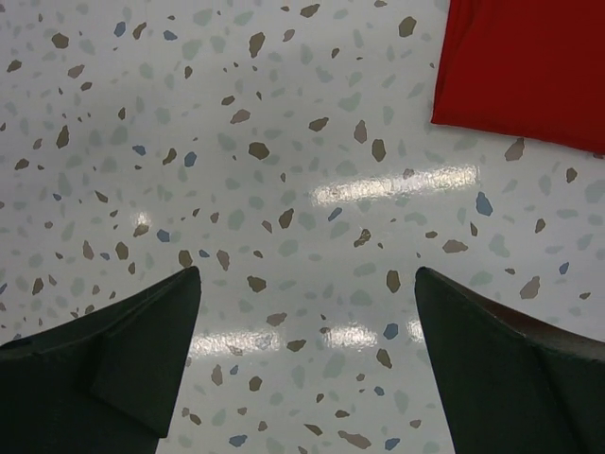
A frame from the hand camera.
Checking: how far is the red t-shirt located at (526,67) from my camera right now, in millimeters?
291 millimeters.
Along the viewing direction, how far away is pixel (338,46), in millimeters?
342 millimeters.
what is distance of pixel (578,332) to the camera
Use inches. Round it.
12 inches.
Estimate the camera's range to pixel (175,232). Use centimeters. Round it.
37 centimeters.
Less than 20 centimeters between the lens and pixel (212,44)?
No.
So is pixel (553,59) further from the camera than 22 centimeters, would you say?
Yes.
